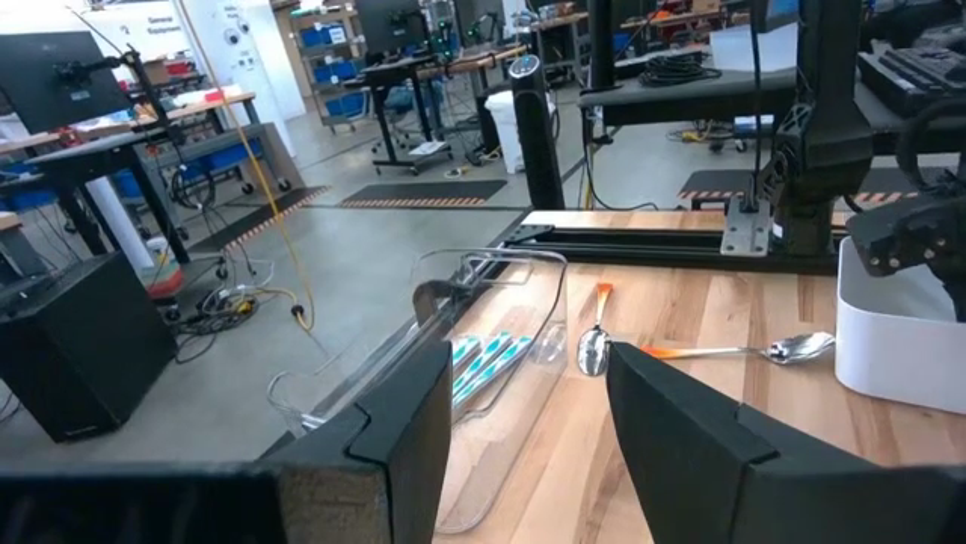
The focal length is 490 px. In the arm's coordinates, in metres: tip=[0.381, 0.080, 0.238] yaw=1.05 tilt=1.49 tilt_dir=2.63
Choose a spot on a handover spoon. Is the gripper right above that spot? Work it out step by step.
Handover spoon: pixel (796, 349)
Spot straight below the gripper: below the picture
Error right in the picture ≈ 0.231 m
Error up in the picture ≈ 0.274 m
Picture right, in the arm's axes = (cos(yaw), sin(yaw)) = (cos(1.05), sin(1.05)) = (0.498, 0.867)
Picture up, in the arm's axes = (-sin(yaw), cos(yaw)) = (-0.867, 0.498)
Move = error right × picture right + error up × picture up = 0.231 × (0.498, 0.867) + 0.274 × (-0.867, 0.498) = (-0.123, 0.337) m
New position = tip + move = (0.381, 0.080) + (-0.123, 0.337) = (0.258, 0.417) m
Distance to move = √((-0.123)² + 0.337²) = 0.359 m
Lined up (within 0.02 m)? 0.359 ≥ 0.02, so no
